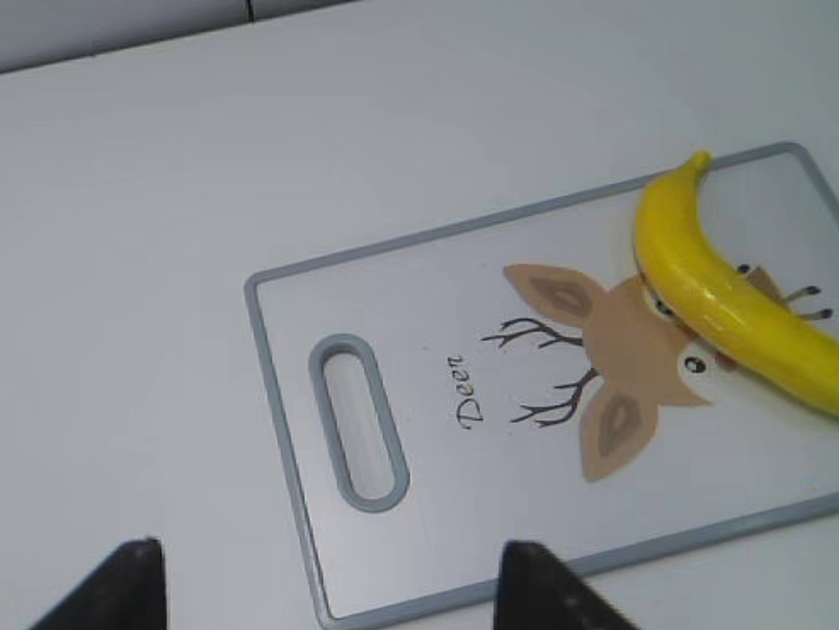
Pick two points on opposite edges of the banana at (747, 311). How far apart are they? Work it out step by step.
True size ≈ 15.6 cm
Edge pixels: (652, 182), (817, 407)
Size in the image = √((817 − 652)² + (407 − 182)²) = 279 px
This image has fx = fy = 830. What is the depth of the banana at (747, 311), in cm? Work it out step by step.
Depth = focal length × true size / size in the image = 830 × 15.6 / 279 = 46.4 cm
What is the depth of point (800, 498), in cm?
44.5
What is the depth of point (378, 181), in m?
0.55
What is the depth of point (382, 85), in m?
0.58
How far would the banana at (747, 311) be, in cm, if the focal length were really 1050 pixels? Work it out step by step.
Depth = focal length × true size / size in the image = 1050 × 15.6 / 279 = 58.7 cm
